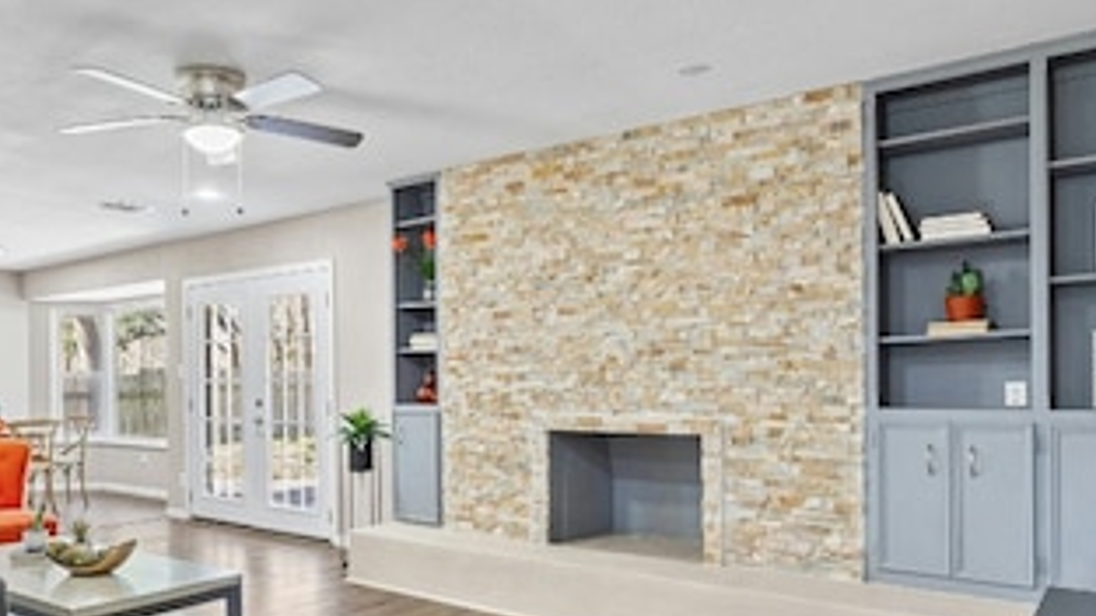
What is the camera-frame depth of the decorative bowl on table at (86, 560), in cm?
346.3
